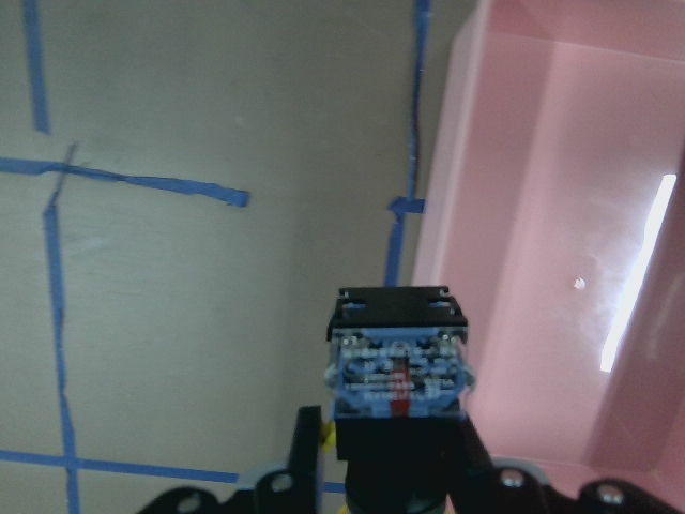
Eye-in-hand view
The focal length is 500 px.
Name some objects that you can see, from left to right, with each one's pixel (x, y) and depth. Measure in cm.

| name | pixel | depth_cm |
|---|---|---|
| blue tape | [31, 17] | 30.3 |
| blue tape | [50, 216] | 34.0 |
| blue tape | [232, 197] | 33.5 |
| blue tape | [400, 207] | 33.5 |
| pink plastic bin | [554, 217] | 33.4 |

